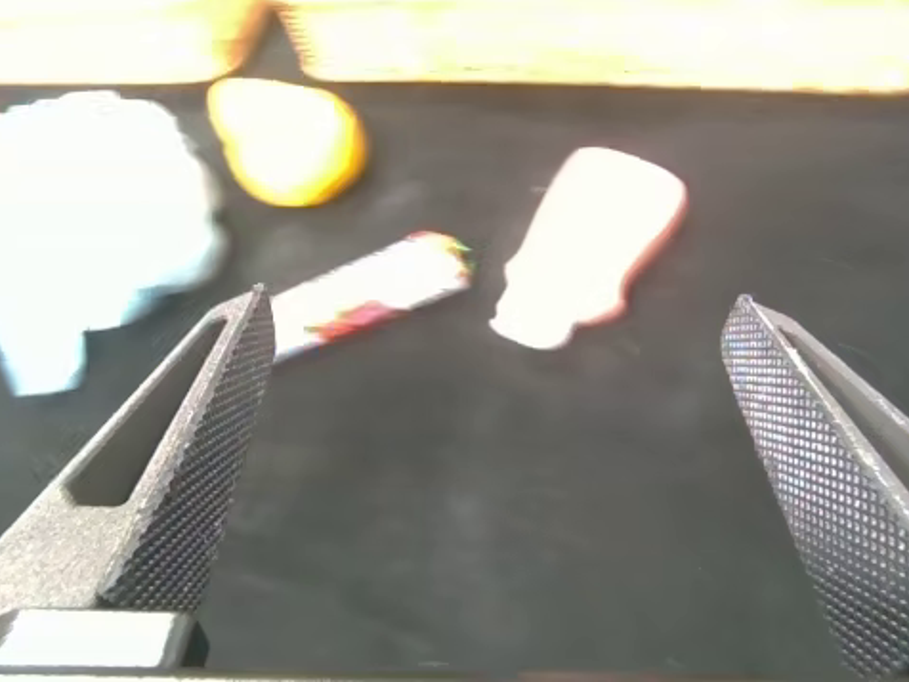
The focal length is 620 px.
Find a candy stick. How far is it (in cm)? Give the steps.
Position in the image: (371, 297)
Edges: (355, 261), (378, 320)
Apparent span = √((378 − 355)² + (320 − 261)²) = 63 px
Actual span ≈ 3.7 cm
Distance from the camera = focal length × actual span / apparent span = 620 × 3.7 / 63 = 36.4 cm
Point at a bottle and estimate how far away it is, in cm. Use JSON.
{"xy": [596, 243], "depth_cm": 31.1}
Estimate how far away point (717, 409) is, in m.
0.277
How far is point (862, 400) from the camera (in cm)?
9.3
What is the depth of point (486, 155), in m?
0.388
